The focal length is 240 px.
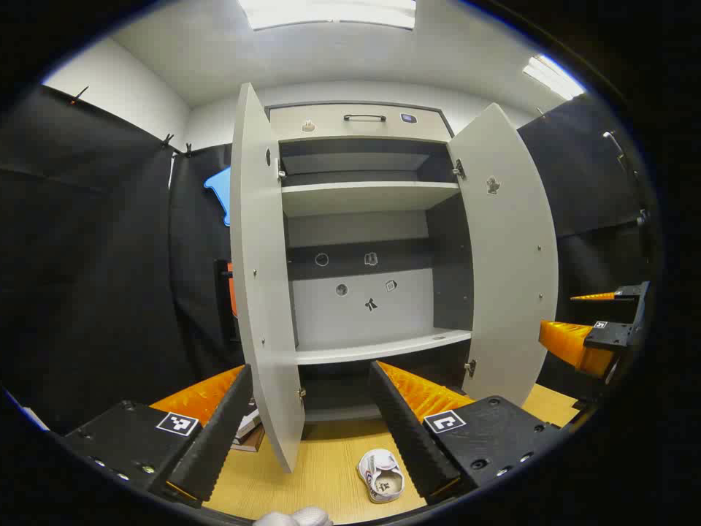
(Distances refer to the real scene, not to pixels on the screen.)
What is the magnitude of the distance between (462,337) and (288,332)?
0.40 metres

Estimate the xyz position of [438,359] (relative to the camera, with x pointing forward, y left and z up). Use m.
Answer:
(0.650, -0.291, -0.343)

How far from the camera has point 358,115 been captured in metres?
0.48

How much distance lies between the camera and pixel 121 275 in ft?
1.51

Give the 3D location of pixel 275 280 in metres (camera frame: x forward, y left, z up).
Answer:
(0.335, 0.111, -0.029)

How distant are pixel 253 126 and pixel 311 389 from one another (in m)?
0.72

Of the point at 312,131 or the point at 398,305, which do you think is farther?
the point at 398,305

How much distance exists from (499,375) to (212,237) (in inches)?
37.99

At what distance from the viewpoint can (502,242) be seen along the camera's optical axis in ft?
1.36

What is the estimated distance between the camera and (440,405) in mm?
86

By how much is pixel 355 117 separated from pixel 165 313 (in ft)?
3.08

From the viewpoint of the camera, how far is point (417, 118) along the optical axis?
521 mm

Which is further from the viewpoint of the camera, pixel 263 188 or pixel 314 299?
pixel 314 299

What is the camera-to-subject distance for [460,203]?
0.54 metres

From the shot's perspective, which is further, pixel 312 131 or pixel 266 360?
pixel 312 131

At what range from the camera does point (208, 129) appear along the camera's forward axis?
845 mm

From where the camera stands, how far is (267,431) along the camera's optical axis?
0.660 ft
